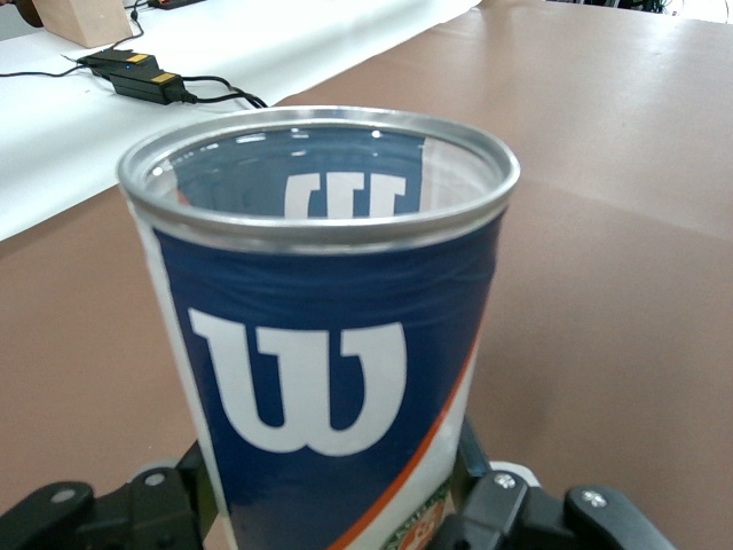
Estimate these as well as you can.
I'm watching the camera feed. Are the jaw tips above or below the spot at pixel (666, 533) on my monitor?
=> above
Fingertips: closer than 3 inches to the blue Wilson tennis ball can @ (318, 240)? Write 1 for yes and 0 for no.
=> 0
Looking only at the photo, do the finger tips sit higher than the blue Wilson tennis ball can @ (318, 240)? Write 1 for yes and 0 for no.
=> 0
